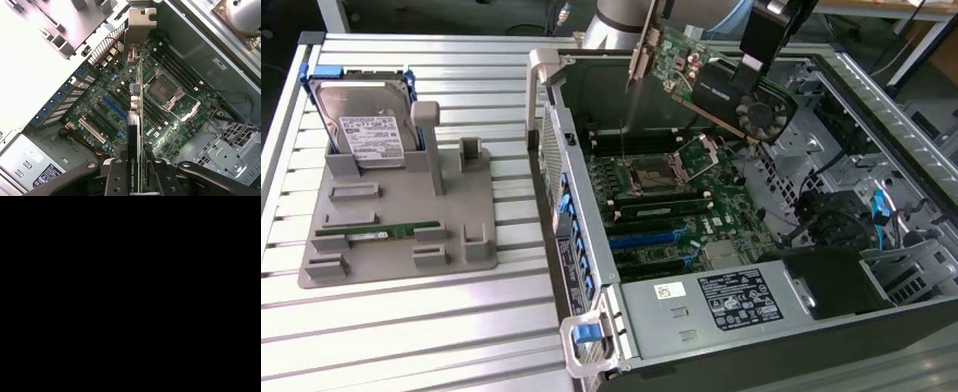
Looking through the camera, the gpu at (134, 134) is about 135 millimetres away.
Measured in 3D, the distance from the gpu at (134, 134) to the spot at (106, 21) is 384 millimetres.
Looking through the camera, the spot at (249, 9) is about 383 millimetres away.
